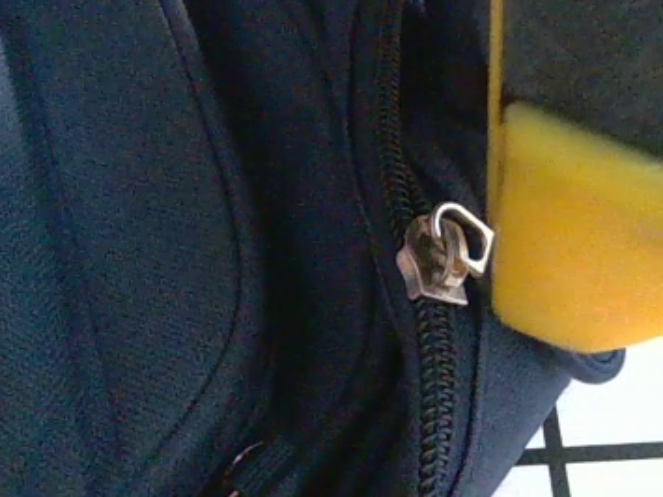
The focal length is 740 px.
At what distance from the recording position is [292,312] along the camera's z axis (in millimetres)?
123

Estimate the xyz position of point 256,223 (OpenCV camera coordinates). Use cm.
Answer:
(-1.2, -0.4, 12.3)

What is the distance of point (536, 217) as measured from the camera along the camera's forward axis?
0.072 meters

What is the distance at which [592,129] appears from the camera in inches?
2.42

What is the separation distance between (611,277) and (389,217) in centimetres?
3.7

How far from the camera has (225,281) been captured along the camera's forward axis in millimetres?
116

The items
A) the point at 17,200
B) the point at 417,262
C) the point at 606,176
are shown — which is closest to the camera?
the point at 606,176

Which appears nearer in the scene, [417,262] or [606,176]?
[606,176]

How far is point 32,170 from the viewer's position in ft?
0.404

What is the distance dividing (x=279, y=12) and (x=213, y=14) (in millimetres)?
13

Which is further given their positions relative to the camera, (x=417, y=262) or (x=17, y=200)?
(x=17, y=200)

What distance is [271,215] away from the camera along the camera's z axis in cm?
12.7

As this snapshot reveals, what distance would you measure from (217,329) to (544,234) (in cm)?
5.6

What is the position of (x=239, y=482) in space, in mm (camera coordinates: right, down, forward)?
(-13, 34, 109)

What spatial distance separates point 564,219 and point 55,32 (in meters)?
0.100

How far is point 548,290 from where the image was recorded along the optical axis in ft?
0.281

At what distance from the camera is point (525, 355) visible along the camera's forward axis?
111 millimetres

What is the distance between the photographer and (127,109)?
12.6cm

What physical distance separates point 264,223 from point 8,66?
5.1 cm

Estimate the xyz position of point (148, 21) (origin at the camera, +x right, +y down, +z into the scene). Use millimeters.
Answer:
(-31, -38, 130)

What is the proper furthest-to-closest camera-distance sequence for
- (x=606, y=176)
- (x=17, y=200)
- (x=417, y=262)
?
1. (x=17, y=200)
2. (x=417, y=262)
3. (x=606, y=176)

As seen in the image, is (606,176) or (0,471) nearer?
(606,176)

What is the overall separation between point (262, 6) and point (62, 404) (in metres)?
0.073
